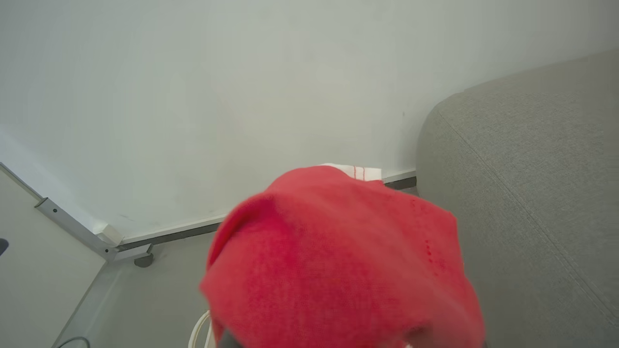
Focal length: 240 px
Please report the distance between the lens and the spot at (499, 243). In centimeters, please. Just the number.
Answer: 29
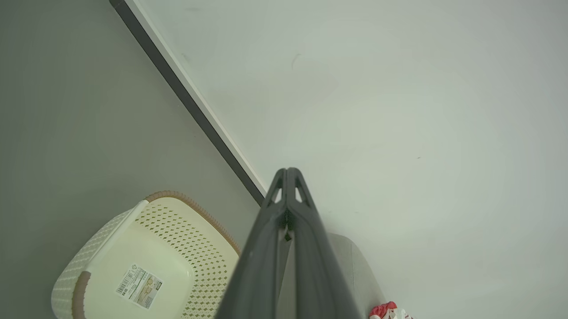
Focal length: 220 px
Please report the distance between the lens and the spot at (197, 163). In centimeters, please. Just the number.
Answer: 67
